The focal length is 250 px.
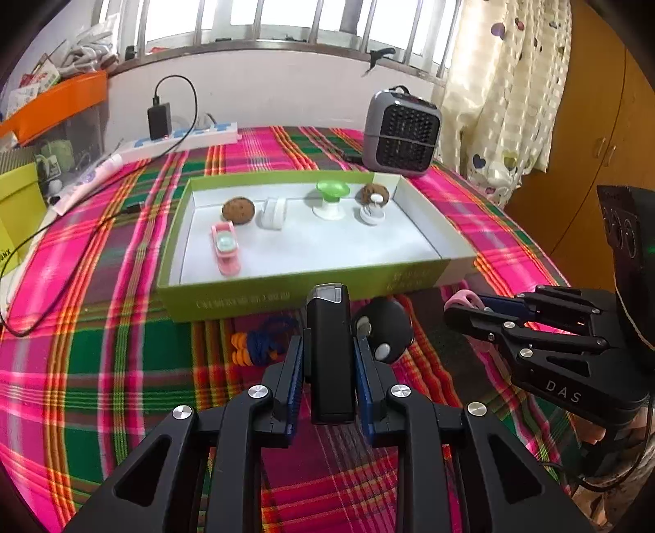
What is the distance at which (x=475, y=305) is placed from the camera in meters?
0.152

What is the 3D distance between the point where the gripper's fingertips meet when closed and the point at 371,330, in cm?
2.8

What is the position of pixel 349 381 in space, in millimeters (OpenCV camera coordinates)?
(9, 41, 96)

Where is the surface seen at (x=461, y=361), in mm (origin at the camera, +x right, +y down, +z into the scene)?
(99, 61, 160)

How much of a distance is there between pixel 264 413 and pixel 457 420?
6.2 cm

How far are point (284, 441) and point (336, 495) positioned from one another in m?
0.072

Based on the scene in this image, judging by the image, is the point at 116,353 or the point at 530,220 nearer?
the point at 116,353

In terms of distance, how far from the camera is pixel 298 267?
19.8 cm

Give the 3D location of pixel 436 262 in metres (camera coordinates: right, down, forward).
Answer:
(0.081, -0.012, 0.175)

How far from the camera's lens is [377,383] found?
81mm

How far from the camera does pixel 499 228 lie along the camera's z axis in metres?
0.320

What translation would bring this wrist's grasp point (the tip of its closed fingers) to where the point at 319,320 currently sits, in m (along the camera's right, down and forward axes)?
(-0.004, -0.016, -0.018)

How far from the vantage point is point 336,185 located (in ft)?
0.784

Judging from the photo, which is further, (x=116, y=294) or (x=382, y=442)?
(x=116, y=294)

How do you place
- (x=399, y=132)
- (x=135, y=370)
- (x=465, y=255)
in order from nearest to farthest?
(x=135, y=370) → (x=465, y=255) → (x=399, y=132)

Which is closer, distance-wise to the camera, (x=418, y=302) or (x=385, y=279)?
(x=385, y=279)

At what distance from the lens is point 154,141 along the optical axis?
1.067 feet

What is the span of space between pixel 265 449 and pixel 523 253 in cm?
39.0

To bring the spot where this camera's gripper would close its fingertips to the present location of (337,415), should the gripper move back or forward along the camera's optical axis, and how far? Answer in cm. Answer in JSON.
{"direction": "back", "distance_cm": 4.2}

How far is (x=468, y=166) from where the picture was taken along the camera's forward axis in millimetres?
683

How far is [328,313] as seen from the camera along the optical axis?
0.115 metres

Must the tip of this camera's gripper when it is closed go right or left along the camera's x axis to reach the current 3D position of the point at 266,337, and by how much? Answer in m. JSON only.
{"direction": "left", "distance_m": 0.035}

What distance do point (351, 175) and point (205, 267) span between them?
18.0cm

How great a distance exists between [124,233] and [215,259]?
0.124 metres

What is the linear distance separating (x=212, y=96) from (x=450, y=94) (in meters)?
0.657

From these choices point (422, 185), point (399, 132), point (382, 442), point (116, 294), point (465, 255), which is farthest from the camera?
point (422, 185)

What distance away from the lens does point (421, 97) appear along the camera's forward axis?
582 millimetres
